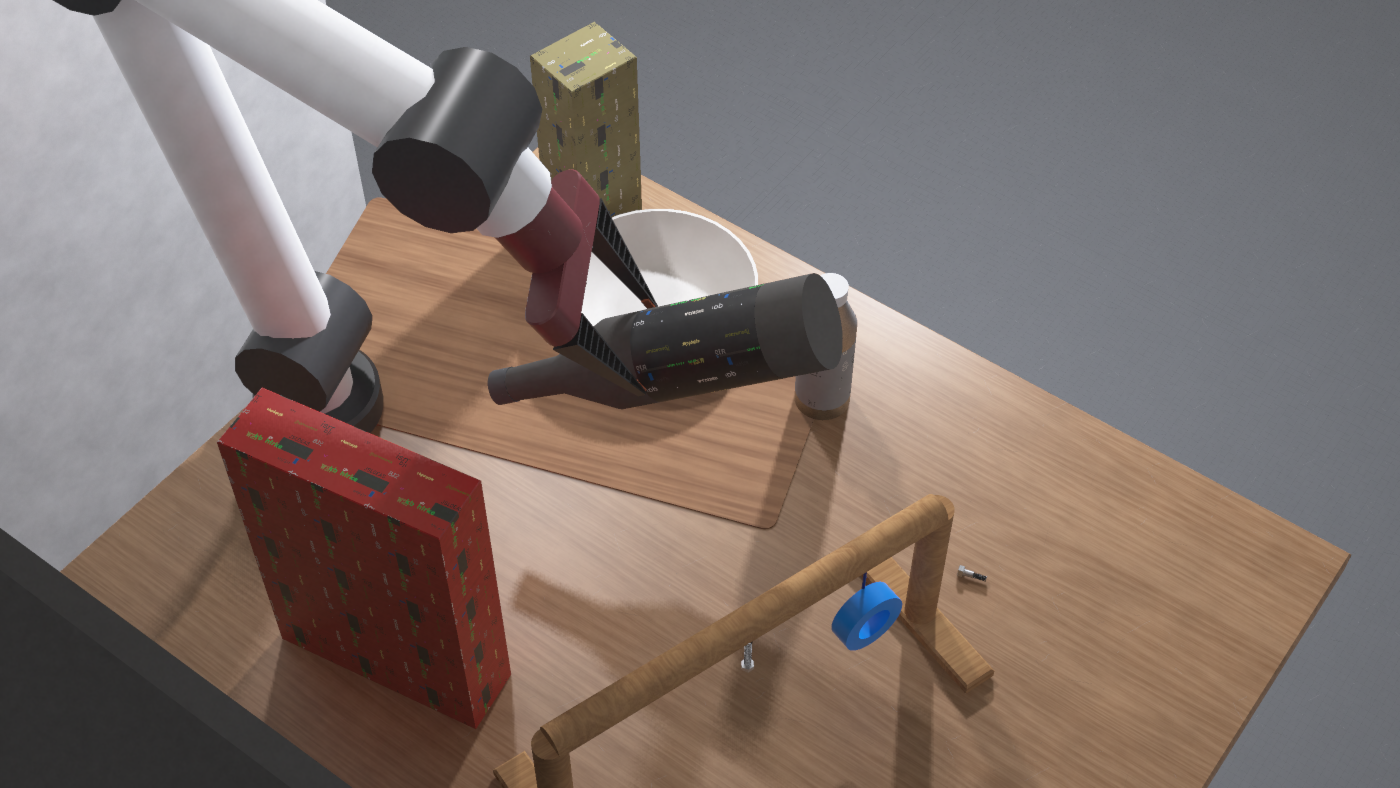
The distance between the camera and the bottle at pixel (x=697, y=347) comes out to 4.8 feet.
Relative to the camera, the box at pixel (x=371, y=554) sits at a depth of 4.6 feet.
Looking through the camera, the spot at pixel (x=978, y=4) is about 11.0 feet away.
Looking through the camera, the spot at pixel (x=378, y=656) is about 5.0 feet away.
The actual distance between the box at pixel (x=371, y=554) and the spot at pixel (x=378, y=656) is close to 0.5 feet.
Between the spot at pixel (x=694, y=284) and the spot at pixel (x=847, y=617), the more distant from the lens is the spot at pixel (x=694, y=284).
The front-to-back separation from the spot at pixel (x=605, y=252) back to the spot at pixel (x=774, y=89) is 5.7 feet.
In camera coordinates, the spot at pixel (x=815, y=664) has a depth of 5.2 feet.
